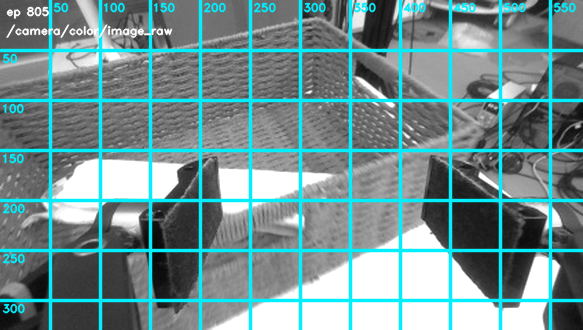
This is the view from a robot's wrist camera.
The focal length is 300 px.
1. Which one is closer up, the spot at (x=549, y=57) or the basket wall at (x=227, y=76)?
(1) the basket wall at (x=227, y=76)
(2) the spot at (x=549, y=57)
(1)
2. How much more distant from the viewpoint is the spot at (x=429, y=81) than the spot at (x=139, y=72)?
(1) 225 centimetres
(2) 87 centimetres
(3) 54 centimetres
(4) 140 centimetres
(4)
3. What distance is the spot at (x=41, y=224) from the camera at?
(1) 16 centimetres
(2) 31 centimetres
(2)
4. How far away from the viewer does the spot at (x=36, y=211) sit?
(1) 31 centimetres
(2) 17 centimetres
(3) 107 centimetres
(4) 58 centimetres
(1)
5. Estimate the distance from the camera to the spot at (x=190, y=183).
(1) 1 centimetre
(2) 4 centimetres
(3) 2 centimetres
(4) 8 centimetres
(4)
